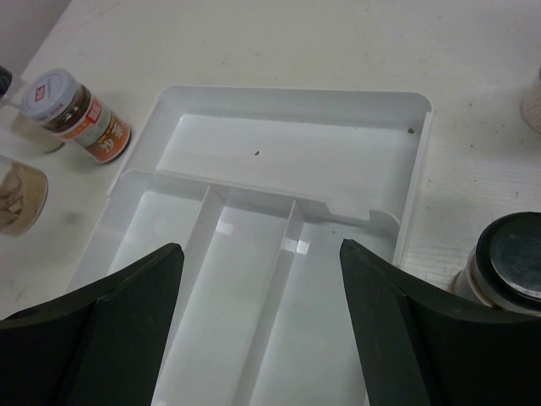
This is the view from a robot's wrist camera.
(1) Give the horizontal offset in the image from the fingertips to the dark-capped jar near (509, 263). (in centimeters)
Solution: right 10.0
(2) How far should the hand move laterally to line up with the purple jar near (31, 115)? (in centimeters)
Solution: purple jar not found
